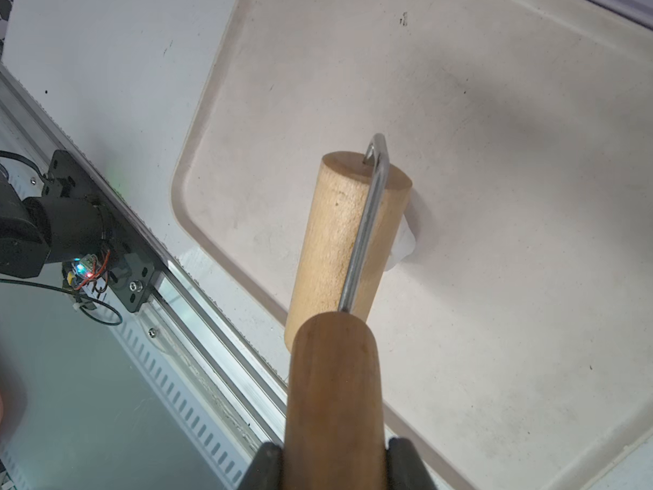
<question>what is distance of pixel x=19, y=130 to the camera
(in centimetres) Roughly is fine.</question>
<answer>approx. 45 cm</answer>
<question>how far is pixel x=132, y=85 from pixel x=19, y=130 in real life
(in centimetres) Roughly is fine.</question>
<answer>approx. 23 cm</answer>
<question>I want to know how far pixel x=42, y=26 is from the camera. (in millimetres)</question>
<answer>approx. 408 mm</answer>
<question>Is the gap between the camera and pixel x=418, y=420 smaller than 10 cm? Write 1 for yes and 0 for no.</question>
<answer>0</answer>
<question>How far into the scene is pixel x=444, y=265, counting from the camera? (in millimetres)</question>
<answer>approx. 254 mm</answer>
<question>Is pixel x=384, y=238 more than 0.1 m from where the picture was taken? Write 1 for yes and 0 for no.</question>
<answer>1</answer>
